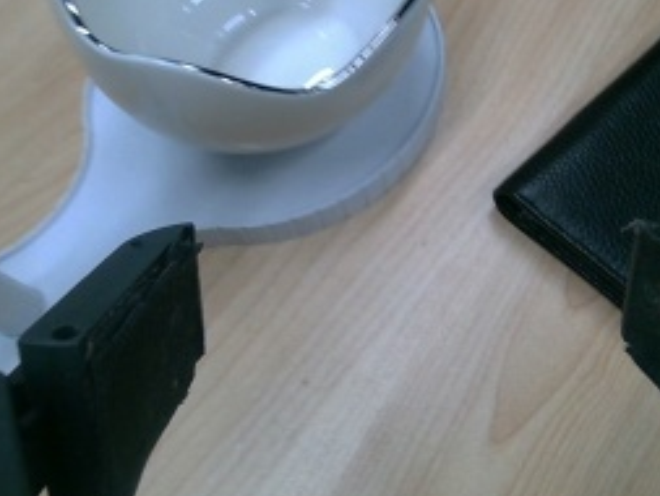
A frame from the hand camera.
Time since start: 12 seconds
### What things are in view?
bowl, light paddle-shaped board, black leather item, table, gripper fingers

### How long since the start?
12 seconds

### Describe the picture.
A white bowl sits on a pale board with a handle, next to a black leather item on a light wooden table, with black gripper fingers at the edges.

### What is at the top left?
a white bowl with a dark shiny rim

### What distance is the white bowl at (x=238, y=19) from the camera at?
Depth: 26.0 cm.

